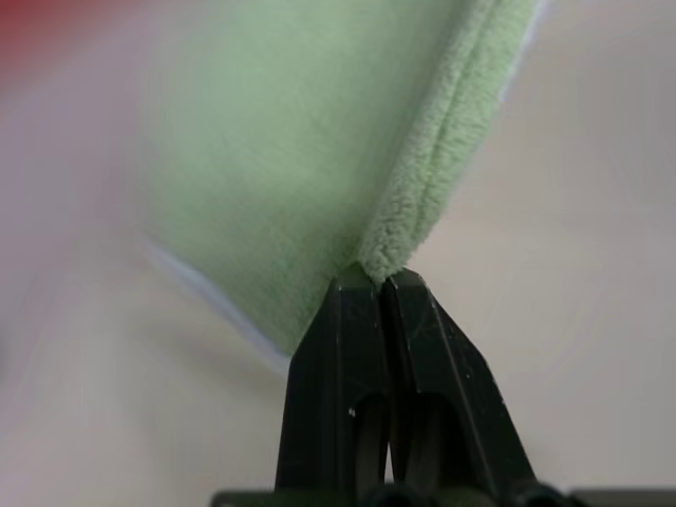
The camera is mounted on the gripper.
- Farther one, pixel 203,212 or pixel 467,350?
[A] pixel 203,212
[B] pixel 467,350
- A
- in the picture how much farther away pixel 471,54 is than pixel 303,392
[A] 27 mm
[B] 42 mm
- A
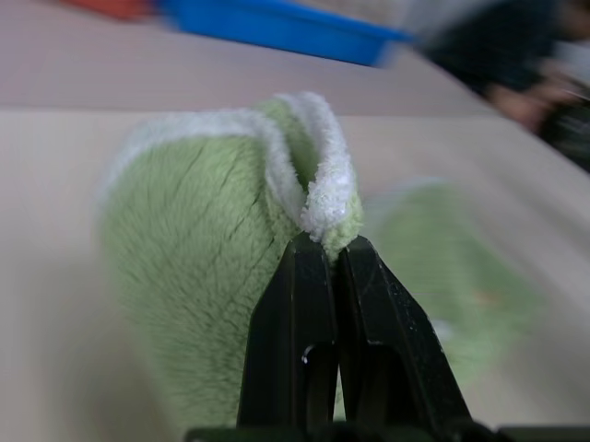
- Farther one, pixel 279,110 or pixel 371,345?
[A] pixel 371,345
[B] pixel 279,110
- B
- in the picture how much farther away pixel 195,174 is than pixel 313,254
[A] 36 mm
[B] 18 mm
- A
